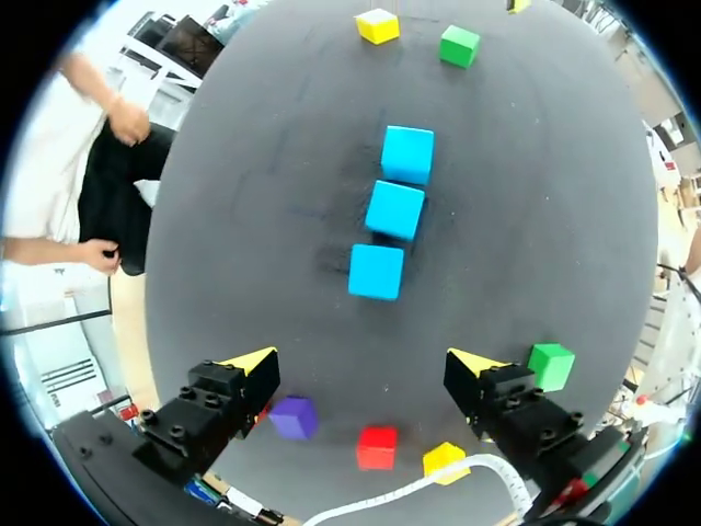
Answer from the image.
**How far from the camera would you say the point at (220, 148) is?**
around 0.191 m

**Tell me: the point at (372, 208) or the point at (392, 395), which is nearer the camera?**
the point at (372, 208)

**Find the depth of the point at (250, 288).**
around 0.189 m

**Along the viewing direction, how far away is the point at (525, 328)?**
around 0.144 m

